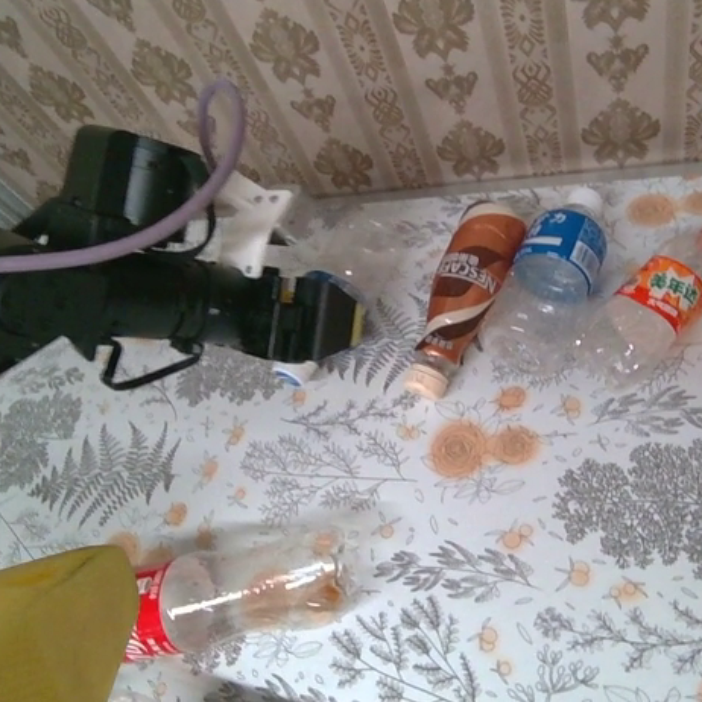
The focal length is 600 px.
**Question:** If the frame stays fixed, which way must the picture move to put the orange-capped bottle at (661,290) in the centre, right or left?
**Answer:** Left.

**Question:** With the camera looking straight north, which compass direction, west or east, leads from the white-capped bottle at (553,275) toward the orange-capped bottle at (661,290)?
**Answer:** East.

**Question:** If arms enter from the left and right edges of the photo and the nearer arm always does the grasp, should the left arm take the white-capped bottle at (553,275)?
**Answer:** No.

